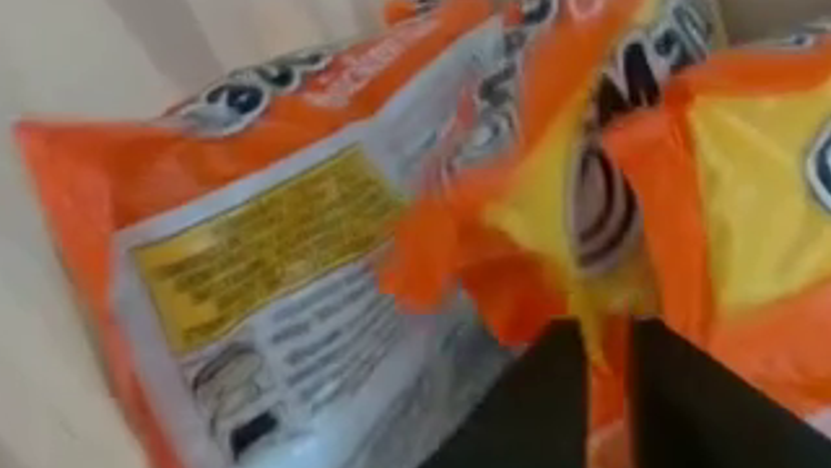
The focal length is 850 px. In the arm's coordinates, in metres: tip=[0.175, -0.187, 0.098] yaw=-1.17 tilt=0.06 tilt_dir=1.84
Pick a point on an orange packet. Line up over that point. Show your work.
Orange packet: pixel (593, 295)
Going straight down, the gripper lands at: (602, 133)
Gap right in the picture ≈ -0.003 m
Gap up in the picture ≈ 0.004 m
Picture right, in the arm's axes = (cos(yaw), sin(yaw)) = (cos(-1.17), sin(-1.17)) = (0.390, -0.921)
Picture up, in the arm's axes = (-sin(yaw), cos(yaw)) = (0.921, 0.390)
Move = gap right · picture right + gap up · picture up = -0.003 · (0.390, -0.921) + 0.004 · (0.921, 0.390) = (0.003, 0.004) m
Target = tip + move = (0.175, -0.187) + (0.003, 0.004) = (0.178, -0.183) m
Length of the move = √(0.003² + 0.004²) = 0.005 m
Lined up to begin with (within 0.02 m)? 0.005 < 0.02, so yes
